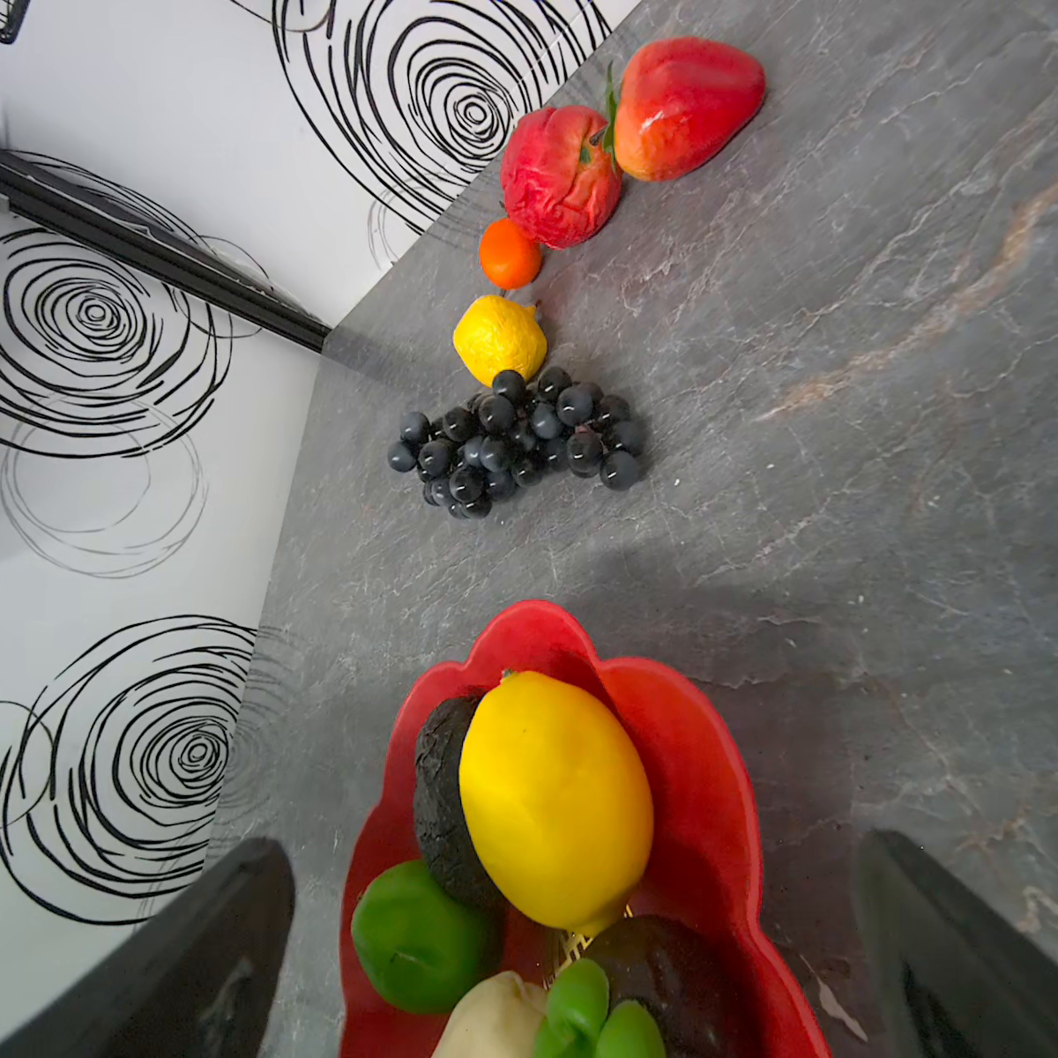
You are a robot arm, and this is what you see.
| the yellow lemon at column 556, row 795 width, estimated | 74 mm |
| distance from camera to the yellow lemon at column 556, row 795 | 202 mm |
| measured depth of the dark avocado at column 662, row 964 | 172 mm |
| the red fruit bowl depth from viewpoint | 206 mm |
